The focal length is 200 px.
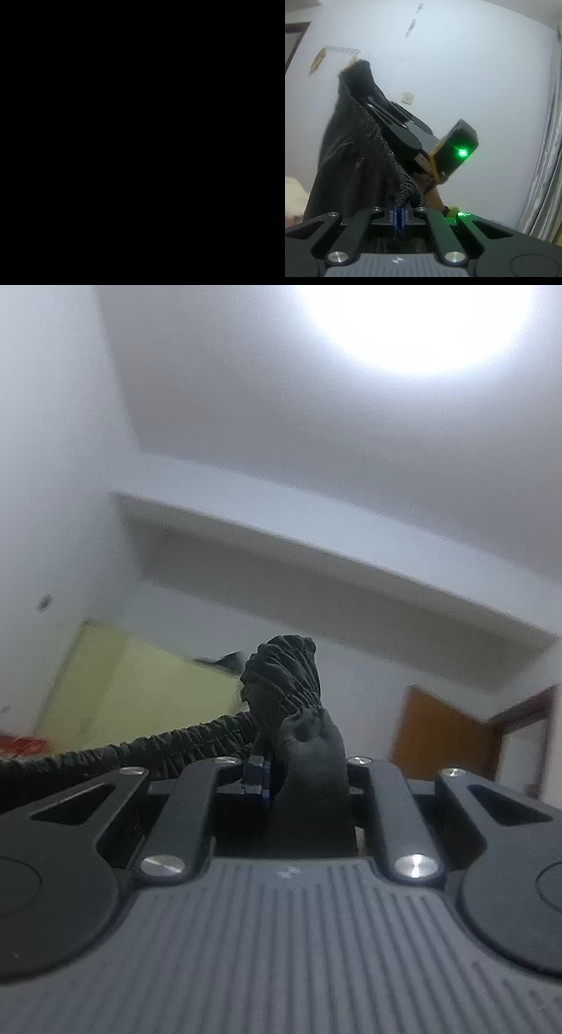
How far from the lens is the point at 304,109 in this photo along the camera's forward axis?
5.134ft

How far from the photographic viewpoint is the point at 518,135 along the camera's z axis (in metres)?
1.364

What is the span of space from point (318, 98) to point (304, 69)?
409mm

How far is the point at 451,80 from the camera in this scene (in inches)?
57.20

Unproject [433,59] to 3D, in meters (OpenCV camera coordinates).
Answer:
(0.093, -0.626, 1.486)

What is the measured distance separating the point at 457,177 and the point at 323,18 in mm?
2098

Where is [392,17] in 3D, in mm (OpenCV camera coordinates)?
(-245, -1136, 1583)

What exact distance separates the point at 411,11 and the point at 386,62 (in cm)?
60.0

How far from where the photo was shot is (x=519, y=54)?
1442 millimetres

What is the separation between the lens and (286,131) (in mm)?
1560

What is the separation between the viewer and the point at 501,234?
75 mm

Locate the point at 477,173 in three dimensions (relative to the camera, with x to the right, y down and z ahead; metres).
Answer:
(0.383, 0.239, 1.354)

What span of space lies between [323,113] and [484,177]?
138.7 cm

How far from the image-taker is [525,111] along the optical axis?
4.529ft

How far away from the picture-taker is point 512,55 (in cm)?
144.3

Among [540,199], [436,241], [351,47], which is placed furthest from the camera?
[351,47]

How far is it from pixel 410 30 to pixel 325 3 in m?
1.227

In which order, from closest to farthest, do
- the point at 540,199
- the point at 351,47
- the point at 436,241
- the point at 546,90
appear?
the point at 436,241 < the point at 540,199 < the point at 546,90 < the point at 351,47

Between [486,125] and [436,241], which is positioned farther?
[486,125]

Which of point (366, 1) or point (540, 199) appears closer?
point (540, 199)

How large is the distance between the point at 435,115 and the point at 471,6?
115.8 centimetres

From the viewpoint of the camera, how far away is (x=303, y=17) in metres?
1.730

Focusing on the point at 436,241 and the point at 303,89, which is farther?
the point at 303,89
